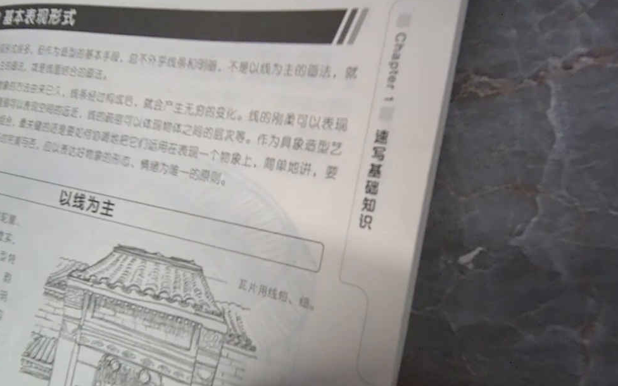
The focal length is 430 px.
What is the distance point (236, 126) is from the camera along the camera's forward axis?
0.118 metres

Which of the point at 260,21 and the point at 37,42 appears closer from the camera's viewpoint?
the point at 260,21

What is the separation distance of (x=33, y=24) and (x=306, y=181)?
114mm

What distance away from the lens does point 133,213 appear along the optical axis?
0.123 metres

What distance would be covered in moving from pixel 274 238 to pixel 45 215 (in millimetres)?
78

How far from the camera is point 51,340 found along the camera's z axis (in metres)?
0.123

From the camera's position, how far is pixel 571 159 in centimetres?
10.7

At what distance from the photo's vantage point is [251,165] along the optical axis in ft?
0.378

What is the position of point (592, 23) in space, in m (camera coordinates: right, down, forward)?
(0.070, -0.038, 0.112)

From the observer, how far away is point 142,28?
0.133 m

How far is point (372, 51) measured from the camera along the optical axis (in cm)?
11.1

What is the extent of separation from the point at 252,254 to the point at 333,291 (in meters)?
0.023

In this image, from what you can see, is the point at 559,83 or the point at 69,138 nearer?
the point at 559,83

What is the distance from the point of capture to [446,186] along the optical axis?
11.3 cm

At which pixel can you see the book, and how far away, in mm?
(154, 162), 124 mm

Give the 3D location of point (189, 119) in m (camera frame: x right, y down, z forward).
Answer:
(-0.035, -0.019, 0.123)

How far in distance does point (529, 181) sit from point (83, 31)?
0.456ft

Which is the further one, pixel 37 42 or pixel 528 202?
pixel 37 42
